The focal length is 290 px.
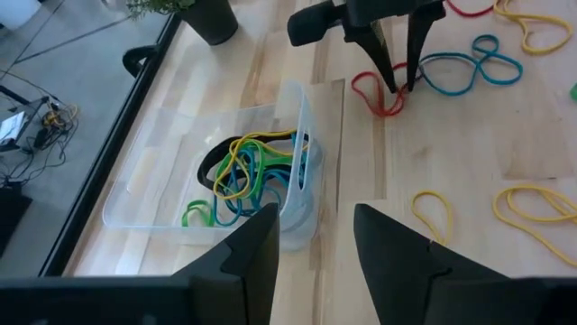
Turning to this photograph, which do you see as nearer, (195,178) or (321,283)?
(321,283)

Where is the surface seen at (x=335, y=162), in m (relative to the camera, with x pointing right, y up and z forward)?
(0.045, 0.002, 0.295)

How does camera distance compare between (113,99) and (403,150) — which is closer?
(403,150)

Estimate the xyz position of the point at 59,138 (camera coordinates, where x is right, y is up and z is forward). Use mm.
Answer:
(-1931, 222, 2414)

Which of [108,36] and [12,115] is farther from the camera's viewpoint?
[108,36]

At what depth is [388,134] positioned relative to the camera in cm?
28.7

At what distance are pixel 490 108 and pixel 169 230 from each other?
0.344 meters

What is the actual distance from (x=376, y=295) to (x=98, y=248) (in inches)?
15.78

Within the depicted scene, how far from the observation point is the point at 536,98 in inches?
9.67

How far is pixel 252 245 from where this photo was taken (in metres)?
0.072

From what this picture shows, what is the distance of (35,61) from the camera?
351.2cm

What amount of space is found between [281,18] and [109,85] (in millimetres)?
2637

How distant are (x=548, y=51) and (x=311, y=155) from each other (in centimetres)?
23.4

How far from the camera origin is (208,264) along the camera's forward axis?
62mm

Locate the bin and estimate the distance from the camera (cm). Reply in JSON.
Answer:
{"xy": [135, 203], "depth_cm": 38.7}

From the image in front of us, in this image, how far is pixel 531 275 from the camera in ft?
0.652

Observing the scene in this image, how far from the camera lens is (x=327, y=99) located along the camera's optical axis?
0.340 meters

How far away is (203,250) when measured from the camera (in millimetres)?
307
